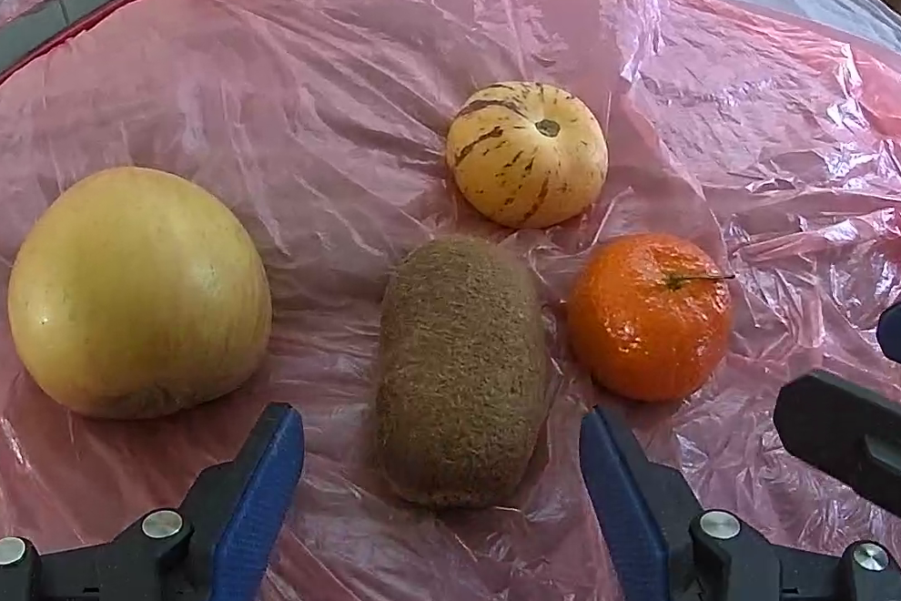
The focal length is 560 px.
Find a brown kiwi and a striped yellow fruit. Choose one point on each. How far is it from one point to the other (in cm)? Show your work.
Brown kiwi: pixel (460, 371), depth ~ 12.4 cm
Striped yellow fruit: pixel (528, 154), depth ~ 16.7 cm
Difference in the image plane ~ 6.2 cm
Depth difference = 16.7 - 12.4 = 4.3 cm
Total distance = sqrt(difference in the image plane**2 + depth difference**2) = sqrt(6.2**2 + 4.3**2) = 7.5 cm
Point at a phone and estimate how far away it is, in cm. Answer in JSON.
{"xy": [39, 38], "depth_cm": 23.8}
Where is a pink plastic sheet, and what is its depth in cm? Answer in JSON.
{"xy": [344, 38], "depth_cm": 21.8}
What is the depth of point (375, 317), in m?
0.155
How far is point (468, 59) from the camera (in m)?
0.216
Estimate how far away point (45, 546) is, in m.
0.094
